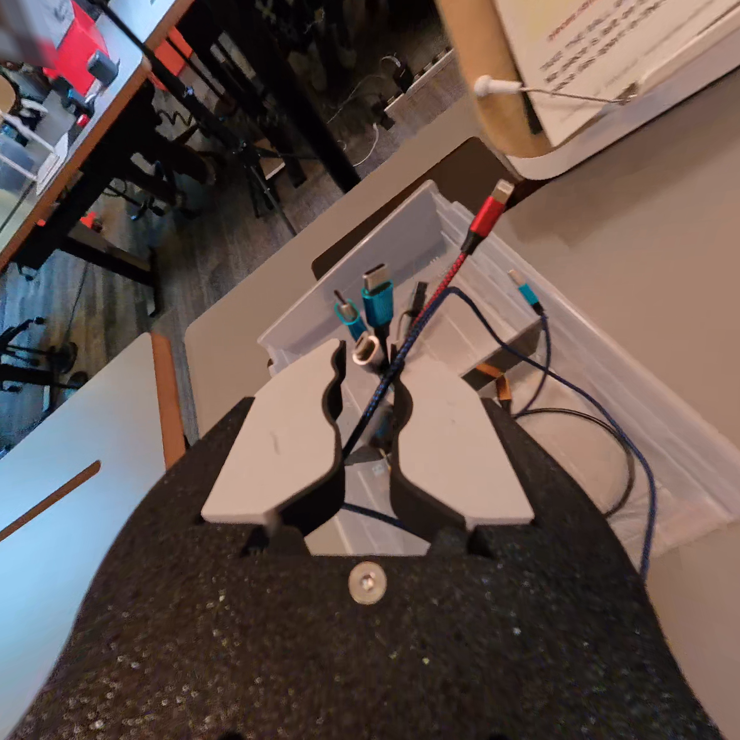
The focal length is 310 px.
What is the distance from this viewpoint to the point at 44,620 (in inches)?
18.32

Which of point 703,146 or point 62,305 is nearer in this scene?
point 703,146

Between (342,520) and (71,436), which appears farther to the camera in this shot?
(71,436)

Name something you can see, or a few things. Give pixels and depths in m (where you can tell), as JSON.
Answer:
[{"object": "silver plug", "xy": [365, 348], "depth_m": 0.113}, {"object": "small grey hub", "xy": [382, 430], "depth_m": 0.258}, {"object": "blue braided cable", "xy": [600, 408]}, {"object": "clear plastic box", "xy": [400, 240]}, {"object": "dark block", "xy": [516, 348], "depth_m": 0.241}]

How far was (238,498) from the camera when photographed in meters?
0.07

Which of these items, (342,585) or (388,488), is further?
(388,488)

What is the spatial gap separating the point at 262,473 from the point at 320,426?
0.02 metres

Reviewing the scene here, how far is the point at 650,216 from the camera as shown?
0.27 meters

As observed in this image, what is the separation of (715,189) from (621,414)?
0.21m

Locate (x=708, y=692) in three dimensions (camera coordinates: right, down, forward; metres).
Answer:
(0.213, 0.203, 0.195)

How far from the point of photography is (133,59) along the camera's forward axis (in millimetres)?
1009

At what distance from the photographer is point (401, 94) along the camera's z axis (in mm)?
1365

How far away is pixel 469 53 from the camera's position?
0.19 m

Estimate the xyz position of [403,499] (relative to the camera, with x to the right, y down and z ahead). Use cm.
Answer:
(0.8, 3.0, 7.2)

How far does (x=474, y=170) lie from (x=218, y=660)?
435 millimetres

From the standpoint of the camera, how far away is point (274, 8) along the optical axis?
1.34 m

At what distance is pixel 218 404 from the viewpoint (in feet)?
1.51

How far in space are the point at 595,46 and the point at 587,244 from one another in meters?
0.14
